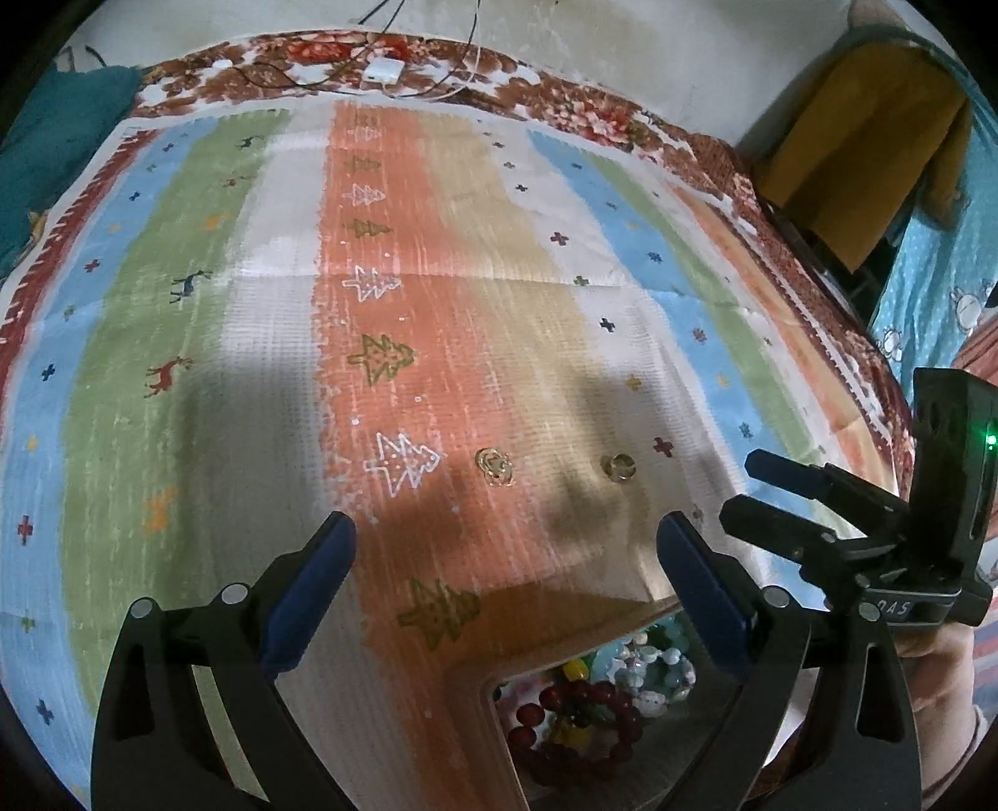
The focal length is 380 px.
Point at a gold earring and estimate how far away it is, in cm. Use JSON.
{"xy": [494, 466], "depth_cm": 21.7}
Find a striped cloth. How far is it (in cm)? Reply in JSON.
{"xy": [437, 281], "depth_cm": 27.4}
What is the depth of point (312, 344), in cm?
21.1
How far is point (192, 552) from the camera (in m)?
0.128
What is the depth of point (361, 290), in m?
0.245
